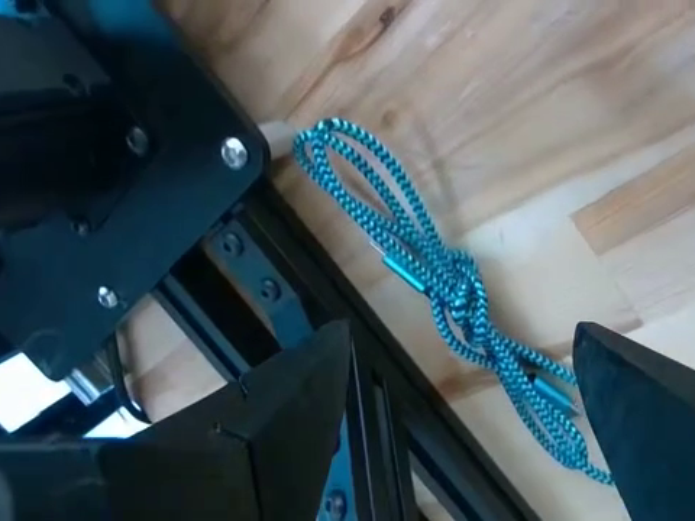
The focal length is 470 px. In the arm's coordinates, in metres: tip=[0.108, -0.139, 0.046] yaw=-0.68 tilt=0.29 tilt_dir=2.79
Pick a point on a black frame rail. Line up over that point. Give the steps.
Black frame rail: pixel (283, 313)
Spot straight below the gripper: (496, 239)
Gap right in the image ≈ -0.074 m
Gap up in the image ≈ -0.026 m
Image right, in the arm's axes = (cos(yaw), sin(yaw)) = (cos(-0.68), sin(-0.68)) = (0.778, -0.629)
Image up, in the arm's axes = (-sin(yaw), cos(yaw)) = (0.629, 0.778)
Move = gap right × image right + gap up × image up = -0.074 × (0.778, -0.629) + (-0.026) × (0.629, 0.778) = (-0.074, 0.026) m
New position = tip + move = (0.108, -0.139) + (-0.074, 0.026) = (0.034, -0.113) m
Length of the move = √((-0.074)² + 0.026²) = 0.078 m
Lined up to begin with (within 0.02 m)? 0.078 ≥ 0.02, so no
